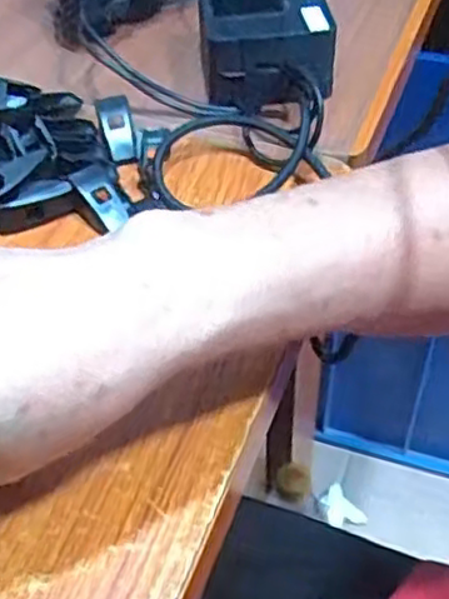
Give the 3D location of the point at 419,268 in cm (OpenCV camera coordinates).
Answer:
(6.9, -1.2, 28.4)

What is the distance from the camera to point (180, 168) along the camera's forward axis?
413 millimetres

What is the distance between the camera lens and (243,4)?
423 millimetres

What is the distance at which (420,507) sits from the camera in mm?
944

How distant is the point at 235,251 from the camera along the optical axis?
0.257m

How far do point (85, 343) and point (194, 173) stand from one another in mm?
196

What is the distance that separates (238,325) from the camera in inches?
9.79

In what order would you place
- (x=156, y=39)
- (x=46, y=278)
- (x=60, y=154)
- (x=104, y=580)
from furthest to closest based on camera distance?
(x=156, y=39)
(x=60, y=154)
(x=104, y=580)
(x=46, y=278)

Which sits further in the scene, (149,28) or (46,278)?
(149,28)

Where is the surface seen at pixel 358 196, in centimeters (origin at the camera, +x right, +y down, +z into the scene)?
(4.7, -3.7, 28.1)

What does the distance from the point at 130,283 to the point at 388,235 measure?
3.66 inches

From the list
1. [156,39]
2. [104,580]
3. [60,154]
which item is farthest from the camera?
[156,39]

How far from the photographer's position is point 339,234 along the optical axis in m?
0.272

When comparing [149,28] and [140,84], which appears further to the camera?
[149,28]

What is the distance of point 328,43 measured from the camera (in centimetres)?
42.3

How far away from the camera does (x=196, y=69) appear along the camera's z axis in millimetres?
484

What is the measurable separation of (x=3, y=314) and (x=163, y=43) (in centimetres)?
31.1

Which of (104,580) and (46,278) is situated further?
(104,580)

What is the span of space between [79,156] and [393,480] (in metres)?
0.675

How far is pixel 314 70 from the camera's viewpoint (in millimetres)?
431

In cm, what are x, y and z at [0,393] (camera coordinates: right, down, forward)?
(-6.3, 2.6, 22.2)

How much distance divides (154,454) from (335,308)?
3.60 inches
